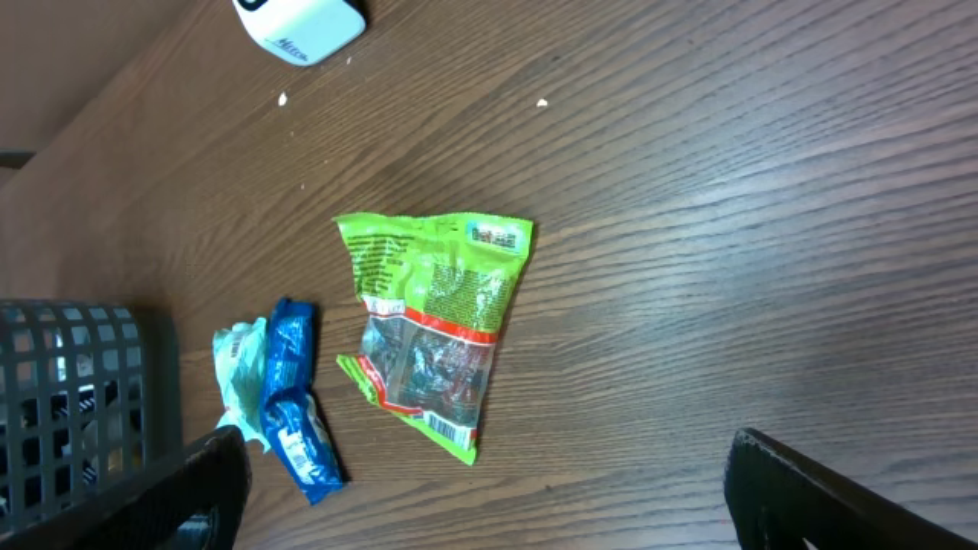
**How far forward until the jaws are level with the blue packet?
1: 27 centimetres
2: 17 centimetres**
1

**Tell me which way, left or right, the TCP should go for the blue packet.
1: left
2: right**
1

